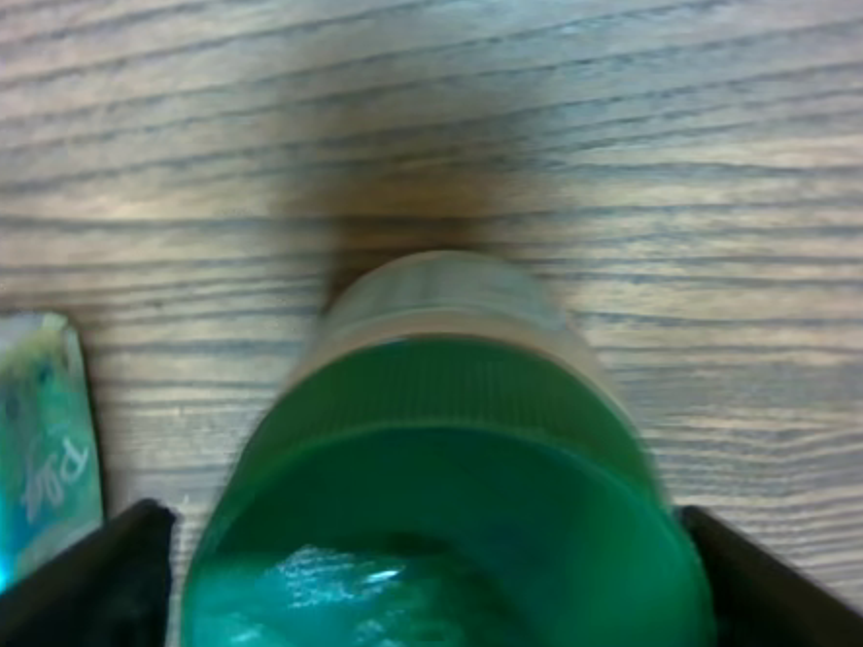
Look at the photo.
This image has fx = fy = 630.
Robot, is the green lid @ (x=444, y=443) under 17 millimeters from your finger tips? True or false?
False
